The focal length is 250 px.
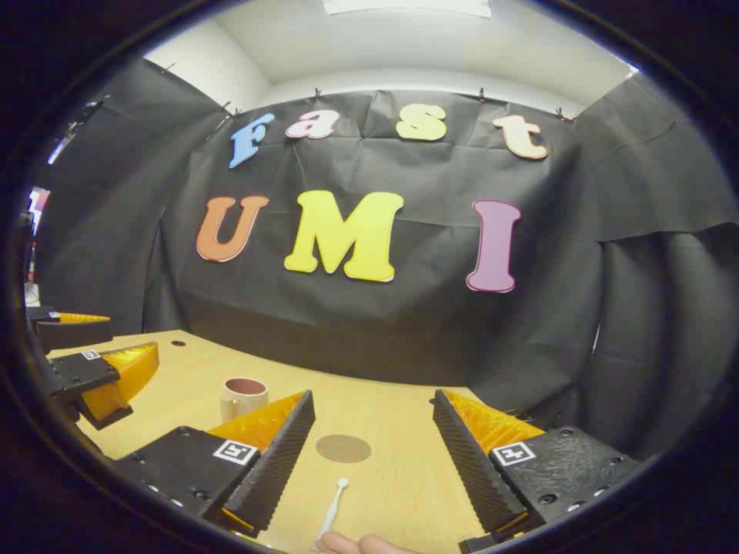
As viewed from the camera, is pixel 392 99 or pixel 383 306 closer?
pixel 383 306

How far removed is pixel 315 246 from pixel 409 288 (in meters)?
0.333

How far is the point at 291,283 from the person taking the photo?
2.468ft

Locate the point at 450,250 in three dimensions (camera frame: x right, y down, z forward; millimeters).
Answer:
(233, -88, 682)

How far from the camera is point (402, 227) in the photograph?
73.6cm

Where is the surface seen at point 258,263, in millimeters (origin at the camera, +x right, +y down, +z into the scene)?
(-383, -55, 790)

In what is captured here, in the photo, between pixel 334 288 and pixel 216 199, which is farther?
pixel 216 199

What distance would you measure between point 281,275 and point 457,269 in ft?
1.779

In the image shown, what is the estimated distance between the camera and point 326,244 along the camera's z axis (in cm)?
77.0

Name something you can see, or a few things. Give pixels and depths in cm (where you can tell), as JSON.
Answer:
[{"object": "coaster", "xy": [343, 447], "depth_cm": 32.7}, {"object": "toothbrush", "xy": [332, 515]}]

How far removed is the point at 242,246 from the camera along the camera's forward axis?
823 mm

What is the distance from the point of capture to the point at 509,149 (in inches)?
28.34

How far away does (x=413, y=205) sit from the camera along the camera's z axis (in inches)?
29.44

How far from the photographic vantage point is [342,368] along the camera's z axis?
2.354 feet

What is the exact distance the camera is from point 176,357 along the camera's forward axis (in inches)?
21.19

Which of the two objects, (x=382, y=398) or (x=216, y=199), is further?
(x=216, y=199)

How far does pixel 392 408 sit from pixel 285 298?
0.478 m

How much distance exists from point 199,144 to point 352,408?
1745mm
